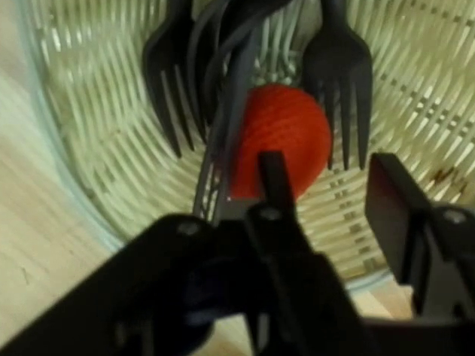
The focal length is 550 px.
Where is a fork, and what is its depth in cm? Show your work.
Location: (336, 63)
Edge pixels: (303, 53), (370, 53)
Span in pixels = 370 − 303 = 67 px
True span ≈ 2.4 cm
Distance from the camera = focal length × true span / span in pixels = 550 × 2.4 / 67 = 19.7 cm
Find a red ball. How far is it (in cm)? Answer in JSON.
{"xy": [285, 127], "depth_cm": 17.9}
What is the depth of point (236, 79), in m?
0.176
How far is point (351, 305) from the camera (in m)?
0.089
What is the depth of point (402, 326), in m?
0.093
